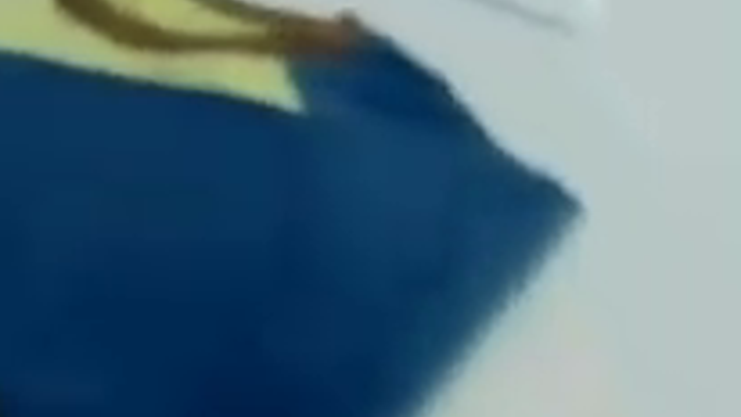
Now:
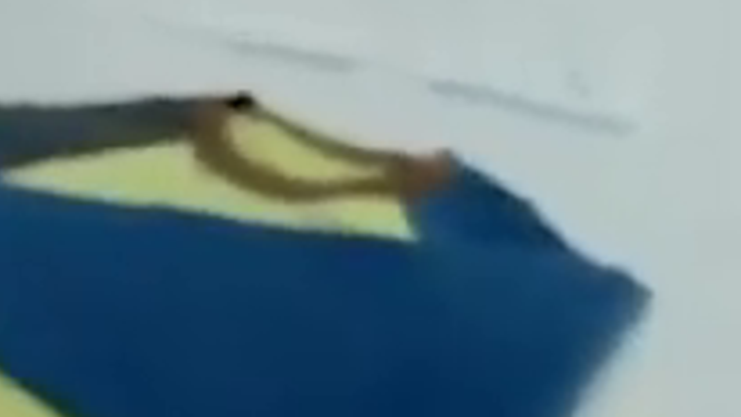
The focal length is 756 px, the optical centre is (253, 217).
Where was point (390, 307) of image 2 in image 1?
[253, 189]
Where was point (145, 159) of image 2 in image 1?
[1, 2]
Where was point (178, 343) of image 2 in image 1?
out of view
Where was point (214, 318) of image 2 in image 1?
[34, 186]
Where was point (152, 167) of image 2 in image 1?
[7, 10]
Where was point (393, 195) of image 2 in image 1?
[277, 55]
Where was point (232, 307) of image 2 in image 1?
[58, 174]
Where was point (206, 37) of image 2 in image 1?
out of view
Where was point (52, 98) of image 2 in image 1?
out of view
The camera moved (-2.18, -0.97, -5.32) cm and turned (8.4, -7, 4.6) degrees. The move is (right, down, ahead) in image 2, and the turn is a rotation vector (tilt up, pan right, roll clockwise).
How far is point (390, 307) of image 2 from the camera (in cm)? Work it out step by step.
Match in image 1: (253, 189)
Lens distortion: small
With the camera's turn undone = (253, 189) rotated by (-8.4, 7, -4.6) degrees = (348, 297)
Shift in x = 348 - 390 = -42 px
Pixels from centre = 348 - 253 = 95 px
Depth = (focal length * move right - pixels from centre * move ahead) / shift = (756 * (-2.18) - 95 * (-5.32)) / (-42) = (-1648.08 - (-505.4)) / (-42) = -1142.68 / (-42) = 27.2 cm
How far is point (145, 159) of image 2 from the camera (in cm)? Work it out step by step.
Match in image 1: (1, 2)
Lens distortion: too large to triangulate
Depth by eye ≈ 36.7 cm
